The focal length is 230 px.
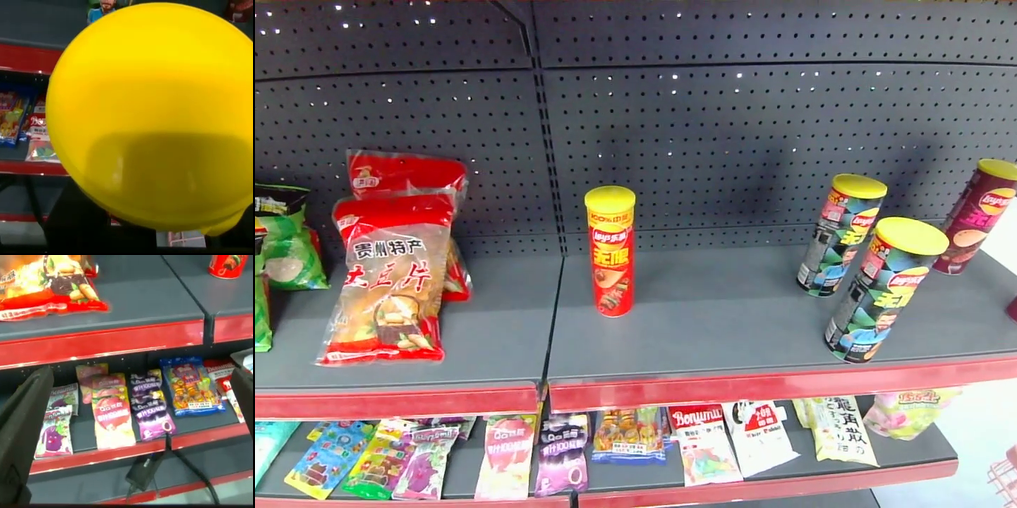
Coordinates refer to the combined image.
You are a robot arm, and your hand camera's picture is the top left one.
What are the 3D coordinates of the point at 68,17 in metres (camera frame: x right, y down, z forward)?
(-0.111, -0.210, 0.453)

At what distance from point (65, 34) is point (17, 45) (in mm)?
83

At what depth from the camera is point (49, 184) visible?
1.081 m

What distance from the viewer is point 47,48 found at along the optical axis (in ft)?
1.262

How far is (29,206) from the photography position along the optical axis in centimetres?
102.3

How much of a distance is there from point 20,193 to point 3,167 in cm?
38.7

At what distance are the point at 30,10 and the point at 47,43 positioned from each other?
0.116 metres

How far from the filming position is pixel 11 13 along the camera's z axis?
438 mm

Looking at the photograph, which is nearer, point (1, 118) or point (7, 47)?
point (7, 47)

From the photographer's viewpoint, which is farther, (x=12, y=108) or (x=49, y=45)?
(x=12, y=108)

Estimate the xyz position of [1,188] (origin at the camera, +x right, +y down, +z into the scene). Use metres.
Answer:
(-0.550, 0.275, 1.037)

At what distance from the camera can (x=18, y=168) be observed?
2.351 feet

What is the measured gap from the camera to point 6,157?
2.332 ft

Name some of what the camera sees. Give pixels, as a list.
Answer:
- yellow-lidded chip can (168, 115)

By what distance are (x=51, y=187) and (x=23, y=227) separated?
0.655 feet

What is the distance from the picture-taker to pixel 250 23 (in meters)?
0.555

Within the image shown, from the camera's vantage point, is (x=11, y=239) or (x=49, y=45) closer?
(x=49, y=45)

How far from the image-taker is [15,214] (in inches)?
39.41
